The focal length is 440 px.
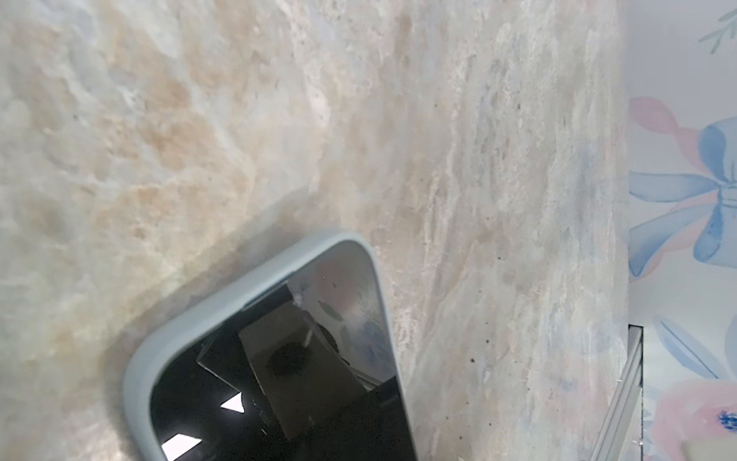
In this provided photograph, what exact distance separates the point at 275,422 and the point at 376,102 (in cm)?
9.9

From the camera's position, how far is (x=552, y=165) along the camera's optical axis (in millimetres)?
305

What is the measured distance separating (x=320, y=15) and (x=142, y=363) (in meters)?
0.099

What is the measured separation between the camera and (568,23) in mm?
316

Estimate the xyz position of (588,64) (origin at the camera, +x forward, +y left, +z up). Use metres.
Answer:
(0.356, -0.142, 0.104)

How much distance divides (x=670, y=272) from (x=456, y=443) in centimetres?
46.7

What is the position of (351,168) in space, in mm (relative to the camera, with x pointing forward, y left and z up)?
(141, 7, 18)

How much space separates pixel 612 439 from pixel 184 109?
0.541 meters

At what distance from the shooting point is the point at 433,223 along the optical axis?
0.184 metres

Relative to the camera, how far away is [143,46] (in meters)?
0.083

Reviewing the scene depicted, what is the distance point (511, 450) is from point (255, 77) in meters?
0.249

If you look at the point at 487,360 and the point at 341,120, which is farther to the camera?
the point at 487,360

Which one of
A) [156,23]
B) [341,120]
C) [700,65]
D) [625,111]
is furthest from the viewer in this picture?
[700,65]

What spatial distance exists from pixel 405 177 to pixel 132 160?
0.342 ft

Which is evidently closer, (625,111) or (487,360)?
(487,360)

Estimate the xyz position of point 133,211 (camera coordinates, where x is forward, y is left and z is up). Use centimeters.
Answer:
(8.1, 4.8, 0.4)

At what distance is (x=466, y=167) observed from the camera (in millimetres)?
206

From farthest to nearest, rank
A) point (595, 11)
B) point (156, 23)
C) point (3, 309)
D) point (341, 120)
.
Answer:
point (595, 11), point (341, 120), point (156, 23), point (3, 309)

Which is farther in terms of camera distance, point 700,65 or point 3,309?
point 700,65

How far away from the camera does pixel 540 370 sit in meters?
0.306

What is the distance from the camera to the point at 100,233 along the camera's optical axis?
75 millimetres

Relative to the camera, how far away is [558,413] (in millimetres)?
346

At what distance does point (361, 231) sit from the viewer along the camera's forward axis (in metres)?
0.146
